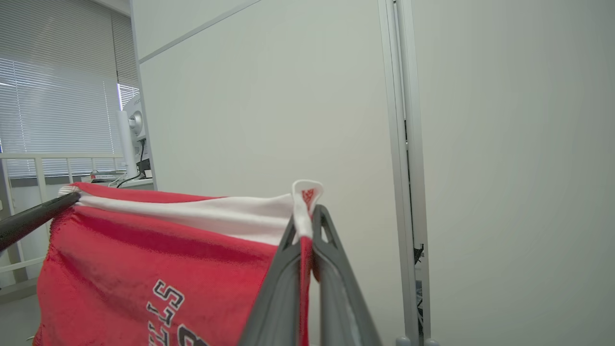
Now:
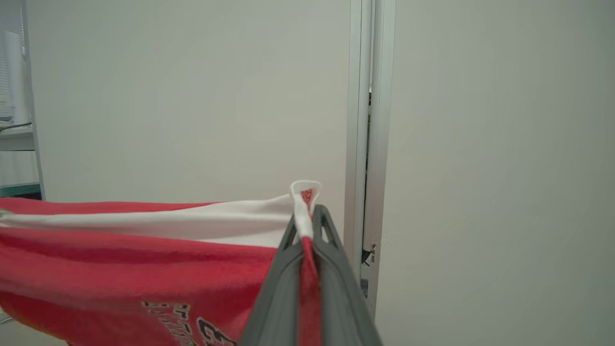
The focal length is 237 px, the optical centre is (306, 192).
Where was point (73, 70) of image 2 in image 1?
[185, 137]
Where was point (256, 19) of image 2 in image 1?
[320, 98]
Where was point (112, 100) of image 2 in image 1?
[215, 157]
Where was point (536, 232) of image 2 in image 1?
[550, 235]
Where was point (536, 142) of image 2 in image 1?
[540, 167]
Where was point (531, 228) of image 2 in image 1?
[546, 233]
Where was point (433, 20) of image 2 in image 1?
[449, 88]
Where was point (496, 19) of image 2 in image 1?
[497, 83]
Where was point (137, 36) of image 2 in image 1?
[234, 113]
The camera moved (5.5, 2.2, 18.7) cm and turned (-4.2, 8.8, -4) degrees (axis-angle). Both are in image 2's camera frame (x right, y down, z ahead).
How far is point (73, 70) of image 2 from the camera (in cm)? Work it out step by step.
In image 1: (185, 137)
Lens distortion: too large to triangulate
Depth by eye ≈ 60.7 cm
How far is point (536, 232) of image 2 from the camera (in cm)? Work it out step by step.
In image 1: (550, 235)
Lens distortion: too large to triangulate
Depth by eye ≈ 37.0 cm
